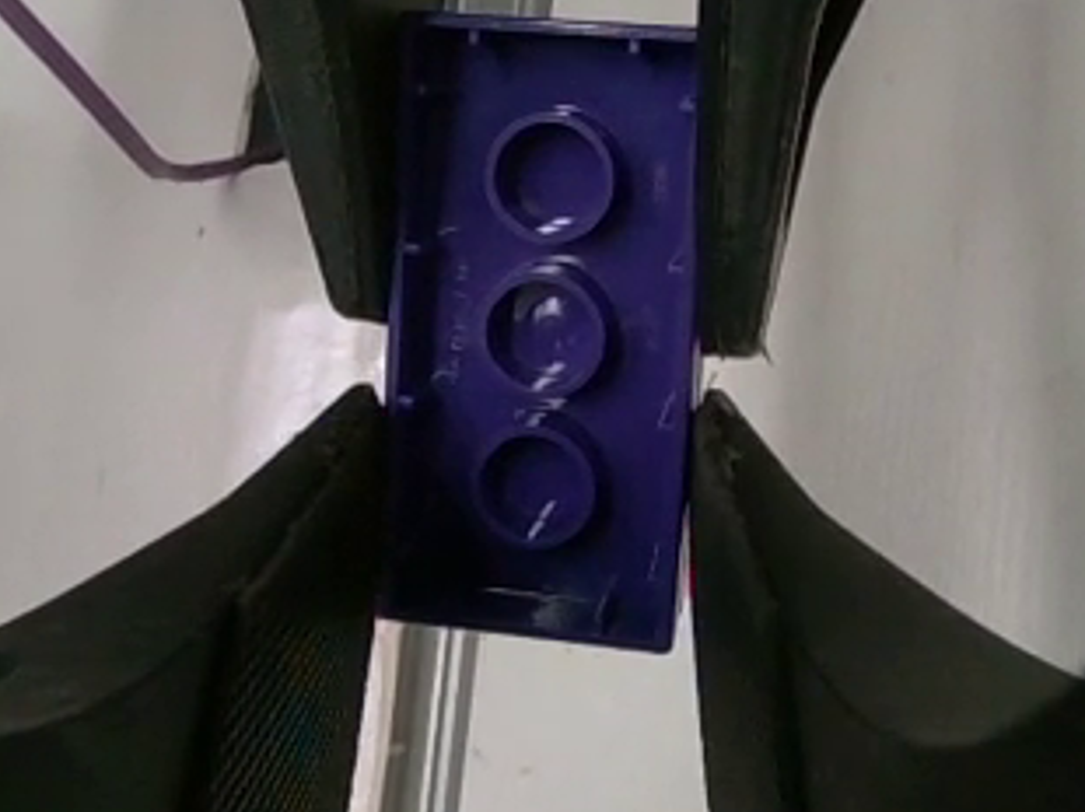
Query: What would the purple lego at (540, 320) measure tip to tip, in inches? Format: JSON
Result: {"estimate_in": 2.5}
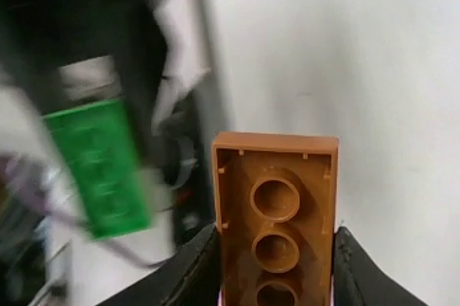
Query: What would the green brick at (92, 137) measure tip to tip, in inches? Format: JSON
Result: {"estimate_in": 2.5}
